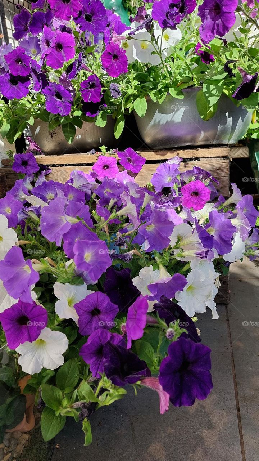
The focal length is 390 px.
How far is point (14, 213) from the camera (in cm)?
68.0
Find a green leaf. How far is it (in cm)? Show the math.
Location: (51, 423)
Edge pixels: (48, 441), (53, 410)
Apparent span = √((53 - 48)² + (441 - 410)²) = 31 px
True span ≈ 4.3 cm
Distance = focal length × true span / apparent span = 390 × 4.3 / 31 = 54.1 cm
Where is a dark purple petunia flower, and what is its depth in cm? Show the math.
Location: (186, 372)
Edge pixels: (185, 406), (188, 339)
Apparent span = √((188 - 185)² + (406 - 339)²) = 67 px
True span ≈ 8.1 cm
Distance = focal length × true span / apparent span = 390 × 8.1 / 67 = 47.1 cm
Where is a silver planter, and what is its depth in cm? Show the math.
Location: (190, 122)
Edge pixels: (136, 122), (250, 121)
Apparent span = √((250 - 136)² + (122 - 121)²) = 114 px
True span ≈ 28.3 cm
Distance = focal length × true span / apparent span = 390 × 28.3 / 114 = 96.8 cm
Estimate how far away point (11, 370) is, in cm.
58.2
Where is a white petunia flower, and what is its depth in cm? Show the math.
Location: (42, 352)
Edge pixels: (21, 365), (67, 338)
Apparent span = √((67 - 21)² + (365 - 338)²) = 53 px
True span ≈ 7.1 cm
Distance = focal length × true span / apparent span = 390 × 7.1 / 53 = 52.2 cm
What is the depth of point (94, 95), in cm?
93.2
